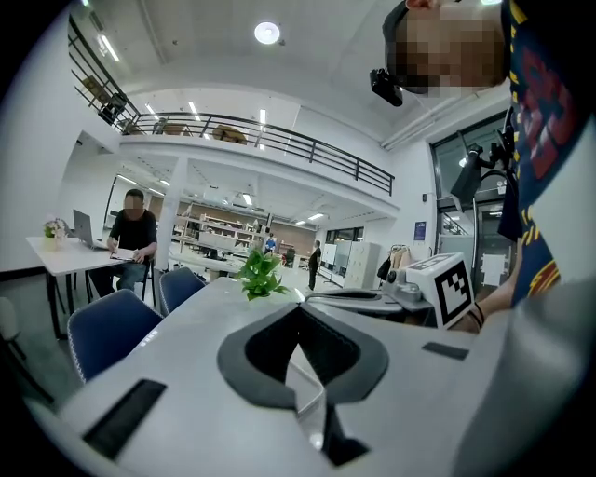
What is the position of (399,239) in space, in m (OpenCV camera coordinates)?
(2.727, 0.113, 3.242)

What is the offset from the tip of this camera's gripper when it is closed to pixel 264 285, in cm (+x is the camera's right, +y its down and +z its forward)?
(-16.4, 18.2, 52.1)

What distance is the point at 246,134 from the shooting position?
8.965 feet

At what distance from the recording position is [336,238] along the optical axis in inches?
240.59

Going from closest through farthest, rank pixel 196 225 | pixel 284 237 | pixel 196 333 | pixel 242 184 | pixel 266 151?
1. pixel 196 333
2. pixel 266 151
3. pixel 242 184
4. pixel 284 237
5. pixel 196 225

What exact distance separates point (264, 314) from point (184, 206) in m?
7.76

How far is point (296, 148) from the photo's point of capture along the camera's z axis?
3.00 meters

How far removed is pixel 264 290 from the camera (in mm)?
624

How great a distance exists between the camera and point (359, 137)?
140.36 inches

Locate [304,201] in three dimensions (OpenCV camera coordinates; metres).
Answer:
(0.261, -1.127, 4.563)

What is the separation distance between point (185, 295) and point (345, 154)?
161.41 inches

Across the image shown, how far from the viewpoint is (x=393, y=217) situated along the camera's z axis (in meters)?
3.48

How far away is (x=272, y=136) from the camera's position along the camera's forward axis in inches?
114.05

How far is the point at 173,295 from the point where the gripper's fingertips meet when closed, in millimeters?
801

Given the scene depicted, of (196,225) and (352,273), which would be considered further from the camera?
(196,225)

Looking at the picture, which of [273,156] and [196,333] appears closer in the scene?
[196,333]

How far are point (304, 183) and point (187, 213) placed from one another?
8.473 ft

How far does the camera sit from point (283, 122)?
12.738 feet

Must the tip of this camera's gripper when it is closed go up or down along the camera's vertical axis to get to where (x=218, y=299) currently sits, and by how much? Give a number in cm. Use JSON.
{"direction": "down", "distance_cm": 28.3}

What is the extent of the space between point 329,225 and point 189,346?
20.304ft

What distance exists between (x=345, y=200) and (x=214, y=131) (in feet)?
11.80

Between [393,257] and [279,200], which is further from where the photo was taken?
[279,200]

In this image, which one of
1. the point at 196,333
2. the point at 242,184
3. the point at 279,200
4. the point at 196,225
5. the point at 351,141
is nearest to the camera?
the point at 196,333

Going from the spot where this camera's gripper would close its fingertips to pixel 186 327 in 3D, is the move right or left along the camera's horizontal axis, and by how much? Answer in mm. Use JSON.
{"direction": "left", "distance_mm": 400}

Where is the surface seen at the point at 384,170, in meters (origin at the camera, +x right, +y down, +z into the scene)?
(2.596, -1.935, 3.586)

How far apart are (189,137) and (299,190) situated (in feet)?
9.76

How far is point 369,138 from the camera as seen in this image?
365.2cm
